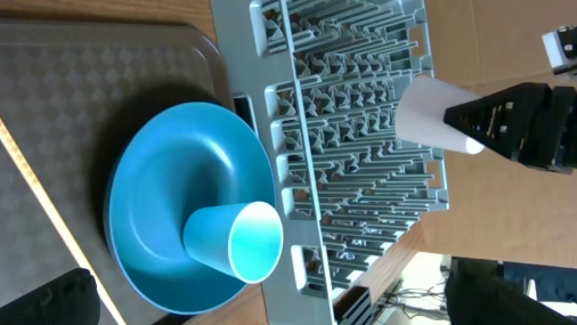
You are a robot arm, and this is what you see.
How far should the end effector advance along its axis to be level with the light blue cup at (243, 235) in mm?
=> Approx. 243 mm.
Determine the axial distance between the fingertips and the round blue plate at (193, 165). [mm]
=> Approx. 286 mm.
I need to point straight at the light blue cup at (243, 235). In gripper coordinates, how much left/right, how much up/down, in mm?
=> Left by 28 mm, then down by 174 mm.
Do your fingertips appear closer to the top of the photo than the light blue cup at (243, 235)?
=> No.
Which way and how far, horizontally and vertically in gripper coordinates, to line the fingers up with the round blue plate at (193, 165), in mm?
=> Left by 84 mm, then down by 114 mm.
